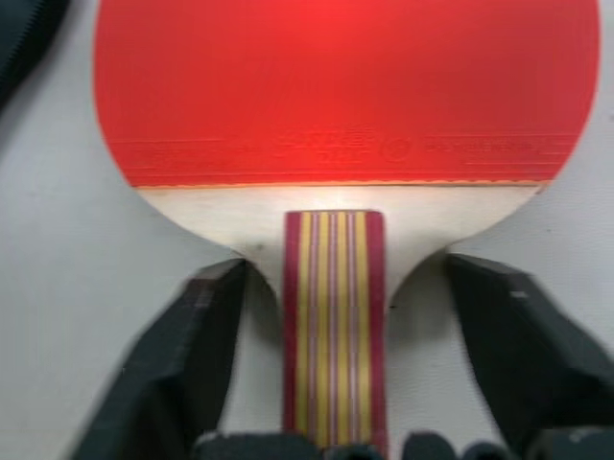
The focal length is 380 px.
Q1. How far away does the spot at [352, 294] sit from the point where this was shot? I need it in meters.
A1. 0.090m.

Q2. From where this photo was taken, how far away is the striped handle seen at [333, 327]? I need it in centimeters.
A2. Its depth is about 8.8cm.

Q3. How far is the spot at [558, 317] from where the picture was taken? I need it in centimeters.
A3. Looks like 6.8cm.

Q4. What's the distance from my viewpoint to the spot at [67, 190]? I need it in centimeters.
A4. Approximately 11.6cm.

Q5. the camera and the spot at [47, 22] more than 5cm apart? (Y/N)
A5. Y

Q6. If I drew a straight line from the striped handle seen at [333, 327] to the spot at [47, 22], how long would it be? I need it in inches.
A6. It's about 5.4in.

